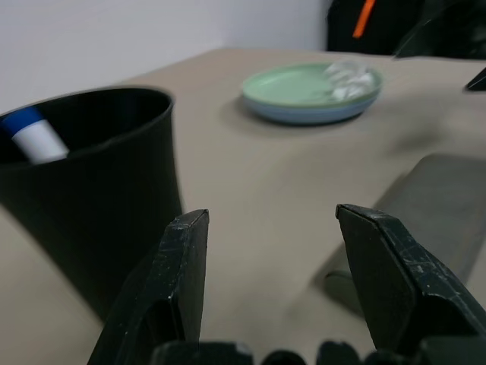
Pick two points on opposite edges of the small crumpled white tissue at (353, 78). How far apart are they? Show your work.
Physical span ≈ 5.7 cm
Edge pixels: (331, 84), (372, 73)
Span in the image = √((372 - 331)² + (84 - 73)²) = 42 px
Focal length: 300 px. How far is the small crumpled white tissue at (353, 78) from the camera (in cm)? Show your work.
Depth = focal length × physical span / span in the image = 300 × 5.7 / 42 = 40.7 cm
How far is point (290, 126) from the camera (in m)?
0.364
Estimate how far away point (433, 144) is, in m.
0.291
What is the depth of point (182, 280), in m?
0.064
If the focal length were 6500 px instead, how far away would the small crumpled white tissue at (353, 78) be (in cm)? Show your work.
Depth = focal length × physical span / span in the image = 6500 × 5.7 / 42 = 882.1 cm
